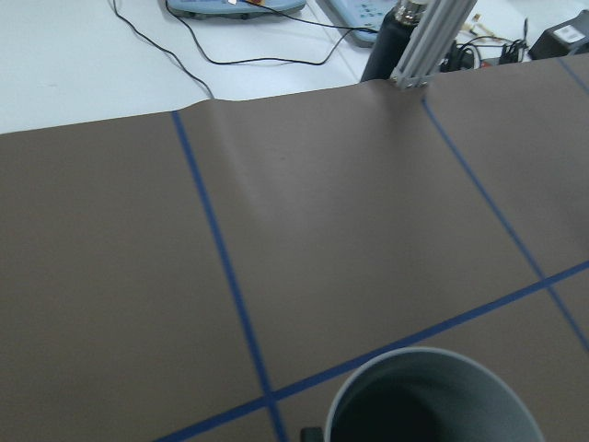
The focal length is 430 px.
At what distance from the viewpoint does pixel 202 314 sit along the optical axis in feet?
1.492

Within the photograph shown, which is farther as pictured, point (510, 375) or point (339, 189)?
point (339, 189)

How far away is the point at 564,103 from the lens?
0.760 metres

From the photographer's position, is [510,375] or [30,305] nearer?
[30,305]

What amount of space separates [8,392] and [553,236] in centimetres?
66.8

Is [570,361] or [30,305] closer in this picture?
[30,305]

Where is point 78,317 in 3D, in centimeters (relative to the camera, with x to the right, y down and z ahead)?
(-20.5, 8.9, 40.5)

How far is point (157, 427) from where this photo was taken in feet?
1.279

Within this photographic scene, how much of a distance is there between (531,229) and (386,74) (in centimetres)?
33.6

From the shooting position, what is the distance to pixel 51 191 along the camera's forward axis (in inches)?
17.66

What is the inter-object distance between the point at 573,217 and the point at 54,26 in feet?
2.761

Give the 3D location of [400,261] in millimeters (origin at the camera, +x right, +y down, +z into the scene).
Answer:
(147, 52, 593)

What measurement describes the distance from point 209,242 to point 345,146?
11.50 inches

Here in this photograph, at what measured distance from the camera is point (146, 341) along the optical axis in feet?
1.378

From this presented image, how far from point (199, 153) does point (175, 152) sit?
0.030 metres

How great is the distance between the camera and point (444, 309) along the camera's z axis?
555 mm

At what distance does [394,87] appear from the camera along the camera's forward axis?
702 millimetres

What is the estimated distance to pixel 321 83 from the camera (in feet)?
2.877

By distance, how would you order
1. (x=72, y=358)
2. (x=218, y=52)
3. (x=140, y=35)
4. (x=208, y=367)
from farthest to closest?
(x=218, y=52), (x=140, y=35), (x=208, y=367), (x=72, y=358)

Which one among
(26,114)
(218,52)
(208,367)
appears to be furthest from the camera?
(218,52)

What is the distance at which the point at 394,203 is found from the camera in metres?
0.624

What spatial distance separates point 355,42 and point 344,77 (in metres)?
0.086

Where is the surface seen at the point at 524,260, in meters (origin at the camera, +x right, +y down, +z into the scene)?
(0.314, 0.050, 0.587)
